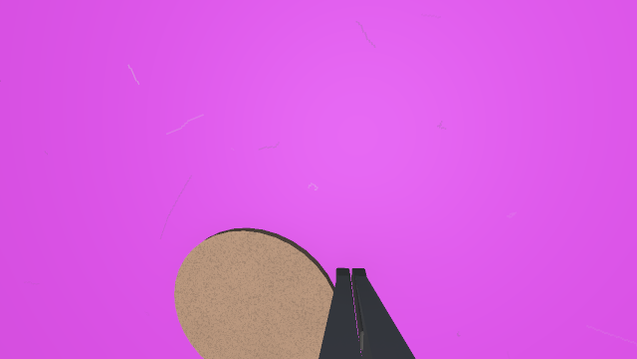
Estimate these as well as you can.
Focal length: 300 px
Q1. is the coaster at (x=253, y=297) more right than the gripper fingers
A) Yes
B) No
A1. B

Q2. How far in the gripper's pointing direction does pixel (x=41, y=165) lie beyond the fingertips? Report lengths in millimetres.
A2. 29 millimetres

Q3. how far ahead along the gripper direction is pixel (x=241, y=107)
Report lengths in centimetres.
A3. 1.0 centimetres

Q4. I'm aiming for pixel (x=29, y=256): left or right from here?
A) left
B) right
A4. A

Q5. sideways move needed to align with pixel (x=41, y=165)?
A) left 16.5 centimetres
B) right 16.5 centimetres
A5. A

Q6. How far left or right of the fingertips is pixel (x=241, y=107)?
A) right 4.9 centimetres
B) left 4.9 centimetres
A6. B

